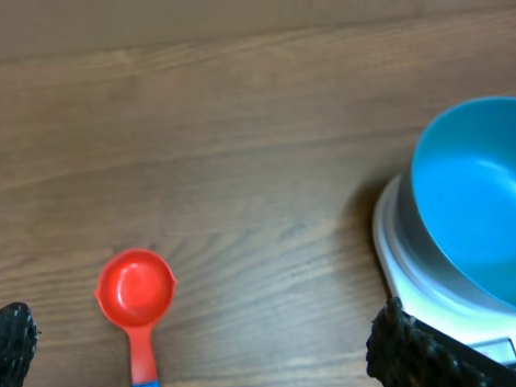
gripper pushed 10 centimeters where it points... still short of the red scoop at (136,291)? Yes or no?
yes
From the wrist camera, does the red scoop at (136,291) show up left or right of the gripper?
left
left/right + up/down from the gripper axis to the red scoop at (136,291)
6.3 centimeters left, 13.7 centimeters down
